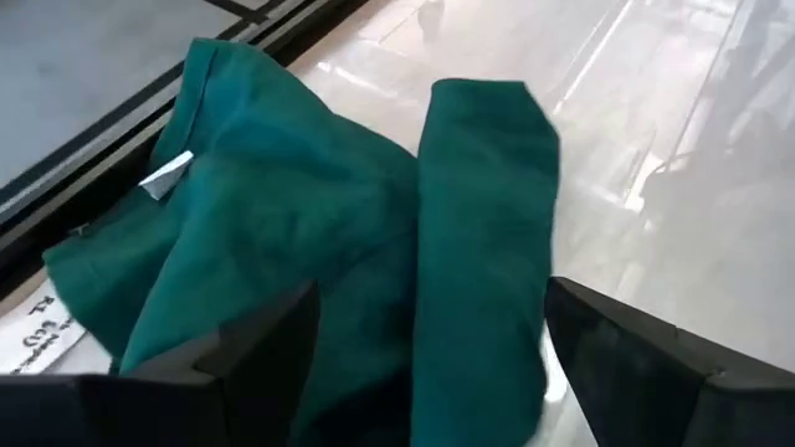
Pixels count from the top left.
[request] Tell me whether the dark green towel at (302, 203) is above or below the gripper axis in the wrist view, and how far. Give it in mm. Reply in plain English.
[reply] You need 16 millimeters up.
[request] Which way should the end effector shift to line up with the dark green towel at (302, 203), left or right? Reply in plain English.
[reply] Left, that's it.
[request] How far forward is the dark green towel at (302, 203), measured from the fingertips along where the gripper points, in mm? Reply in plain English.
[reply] 37 millimeters along the approach axis.
